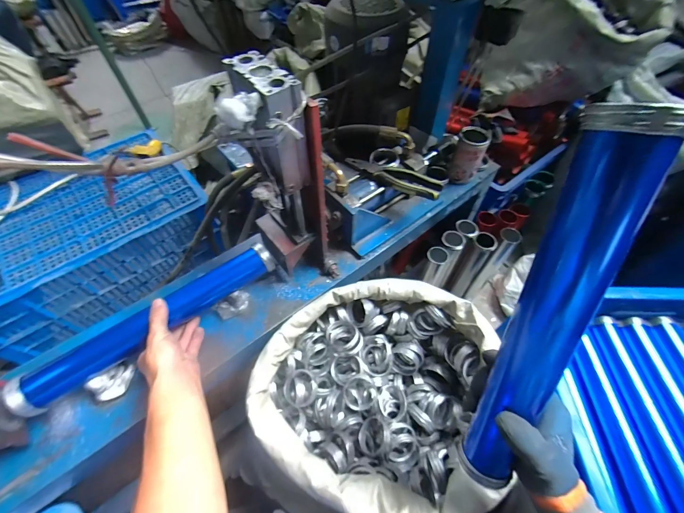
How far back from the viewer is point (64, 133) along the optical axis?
813mm

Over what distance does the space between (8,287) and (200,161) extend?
68.4 centimetres

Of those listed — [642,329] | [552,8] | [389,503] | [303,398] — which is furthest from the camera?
[552,8]

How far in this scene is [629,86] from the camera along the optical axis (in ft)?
2.66

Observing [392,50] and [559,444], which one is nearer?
[559,444]

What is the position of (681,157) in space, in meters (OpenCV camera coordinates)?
(0.845, -0.245, 0.745)

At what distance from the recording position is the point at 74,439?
1.371 ft

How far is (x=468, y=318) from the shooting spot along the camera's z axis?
502mm

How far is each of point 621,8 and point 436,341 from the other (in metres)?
1.03

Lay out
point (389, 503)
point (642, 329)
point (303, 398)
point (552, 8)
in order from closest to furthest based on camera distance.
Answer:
point (389, 503), point (303, 398), point (642, 329), point (552, 8)

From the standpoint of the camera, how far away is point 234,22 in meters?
1.95

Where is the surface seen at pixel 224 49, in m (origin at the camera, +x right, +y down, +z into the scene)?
(-0.803, -1.420, 2.056)

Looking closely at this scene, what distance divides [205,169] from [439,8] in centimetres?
94.0

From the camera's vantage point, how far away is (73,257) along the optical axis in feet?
2.39

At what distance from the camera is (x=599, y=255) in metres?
0.22

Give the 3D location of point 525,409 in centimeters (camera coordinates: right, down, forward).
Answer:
(17.4, 14.5, 28.5)

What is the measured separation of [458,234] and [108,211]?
0.95m

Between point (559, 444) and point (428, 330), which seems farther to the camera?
point (428, 330)

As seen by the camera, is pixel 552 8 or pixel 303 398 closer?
pixel 303 398

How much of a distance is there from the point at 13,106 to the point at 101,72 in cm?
115.0

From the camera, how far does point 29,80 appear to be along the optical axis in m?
0.73

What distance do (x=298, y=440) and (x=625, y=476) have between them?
19.84 inches

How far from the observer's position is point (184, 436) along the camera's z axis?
33.4 centimetres
